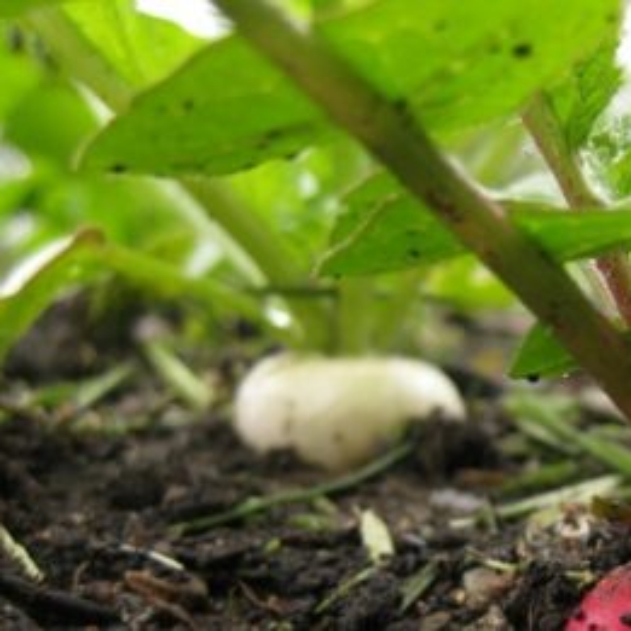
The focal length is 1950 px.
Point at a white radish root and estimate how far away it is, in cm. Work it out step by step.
Pixel: (339, 404)
Edges: (235, 414), (460, 397)
Apparent size = sqrt((460 - 235)**2 + (414 - 397)**2) = 226 px
Physical size ~ 2.9 cm
Depth = focal length * physical size / apparent size = 1950 * 2.9 / 226 = 25.0 cm
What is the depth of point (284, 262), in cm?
25.0
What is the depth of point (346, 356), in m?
0.260
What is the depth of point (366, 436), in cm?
24.5
